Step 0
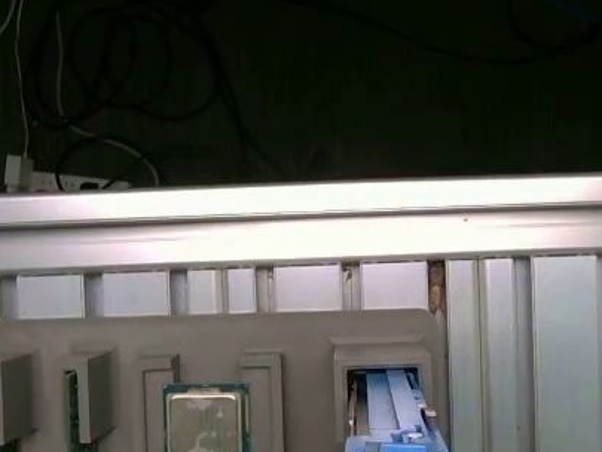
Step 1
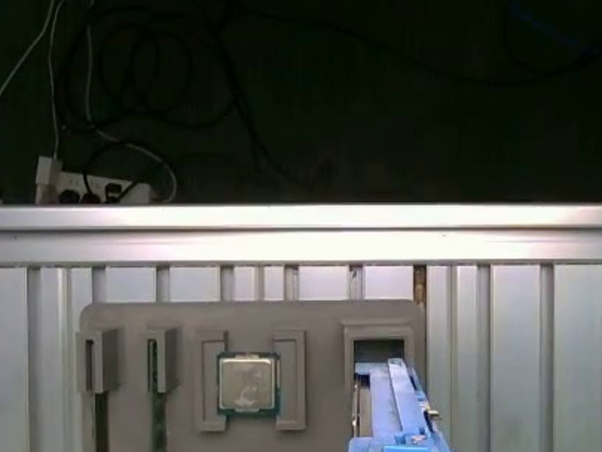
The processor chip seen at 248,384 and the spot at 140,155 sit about 38.5 inches from each other.
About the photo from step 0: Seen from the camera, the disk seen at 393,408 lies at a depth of 7.1 inches.
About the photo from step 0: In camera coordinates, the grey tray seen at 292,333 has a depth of 10.4 inches.
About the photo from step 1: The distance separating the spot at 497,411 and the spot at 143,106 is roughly 41.9 inches.
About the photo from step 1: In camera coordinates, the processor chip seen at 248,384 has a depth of 13.5 inches.
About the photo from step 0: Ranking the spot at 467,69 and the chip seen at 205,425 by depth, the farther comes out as the spot at 467,69.
